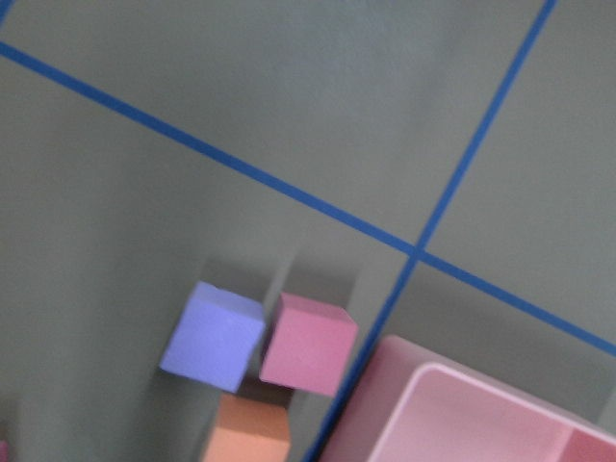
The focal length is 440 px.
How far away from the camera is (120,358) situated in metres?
0.369

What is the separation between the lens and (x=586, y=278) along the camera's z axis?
435mm

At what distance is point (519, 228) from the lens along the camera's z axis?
41.6 centimetres

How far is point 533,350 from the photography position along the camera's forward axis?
1.426 feet

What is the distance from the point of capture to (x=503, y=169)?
1.320ft

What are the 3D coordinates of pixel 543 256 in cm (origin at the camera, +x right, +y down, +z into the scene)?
(22.5, 2.6, 42.4)

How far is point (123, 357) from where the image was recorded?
0.369m

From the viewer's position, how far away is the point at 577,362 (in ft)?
1.454

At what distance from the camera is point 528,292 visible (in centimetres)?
42.7

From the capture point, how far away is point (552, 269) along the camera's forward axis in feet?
1.404
